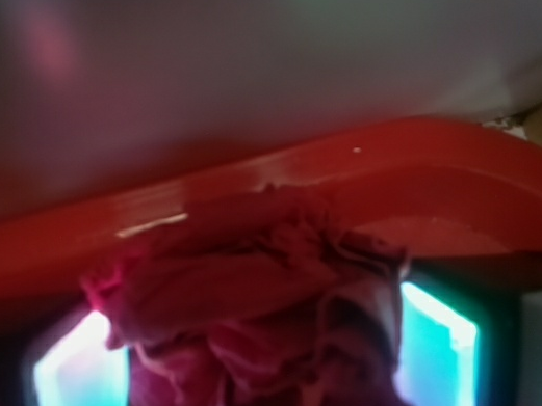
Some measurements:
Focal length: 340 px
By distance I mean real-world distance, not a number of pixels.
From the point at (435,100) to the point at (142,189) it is 6 cm.
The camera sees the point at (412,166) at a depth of 7 cm.
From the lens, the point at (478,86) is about 6 cm away.
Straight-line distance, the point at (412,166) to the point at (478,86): 2 cm.
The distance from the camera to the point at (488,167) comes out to 7 cm.
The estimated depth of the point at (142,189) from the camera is 6 cm.
